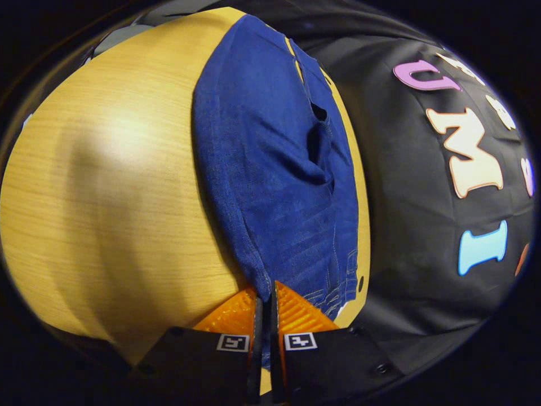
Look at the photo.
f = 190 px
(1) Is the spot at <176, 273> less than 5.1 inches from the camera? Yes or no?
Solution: Yes
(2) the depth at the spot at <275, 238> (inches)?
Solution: Roughly 6.2 inches.
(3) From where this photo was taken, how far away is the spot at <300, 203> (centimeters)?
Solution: The camera is 19.9 centimeters from the spot at <300, 203>.
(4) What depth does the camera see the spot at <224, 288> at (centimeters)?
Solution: The spot at <224, 288> sits about 10.9 centimeters away.
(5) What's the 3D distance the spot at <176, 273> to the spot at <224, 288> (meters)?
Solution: That's roughly 0.038 meters.
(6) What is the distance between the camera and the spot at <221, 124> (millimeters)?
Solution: It's 129 millimeters away.
